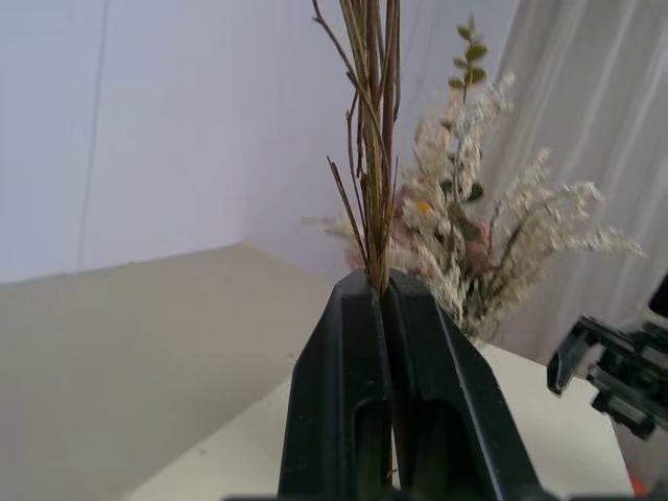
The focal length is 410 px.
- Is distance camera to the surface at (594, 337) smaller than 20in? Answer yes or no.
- yes
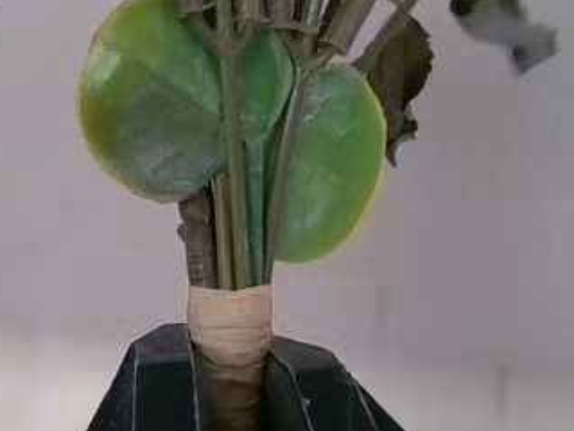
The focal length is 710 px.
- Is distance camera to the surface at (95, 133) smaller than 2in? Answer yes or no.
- no
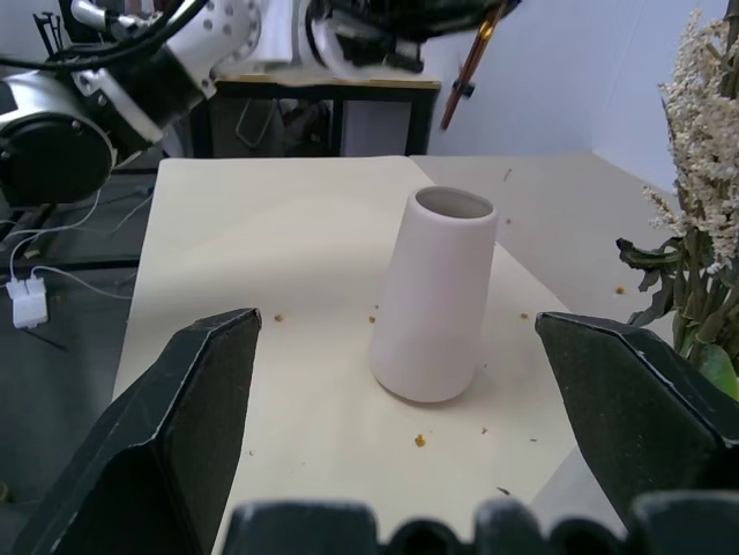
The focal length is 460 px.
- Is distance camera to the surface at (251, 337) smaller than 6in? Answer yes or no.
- yes
